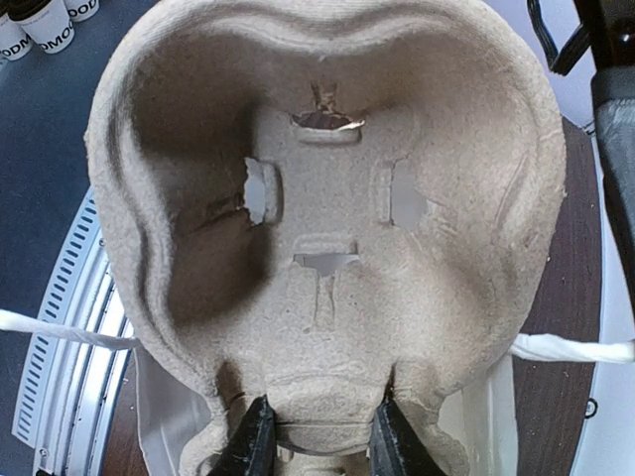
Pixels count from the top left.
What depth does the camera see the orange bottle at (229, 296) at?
I can't find the orange bottle in this picture.

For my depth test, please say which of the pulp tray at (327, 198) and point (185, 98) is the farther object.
The pulp tray at (327, 198) is deeper.

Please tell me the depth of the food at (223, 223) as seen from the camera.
I don't see any food in this image.

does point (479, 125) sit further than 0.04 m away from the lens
yes

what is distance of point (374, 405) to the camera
0.082 m.

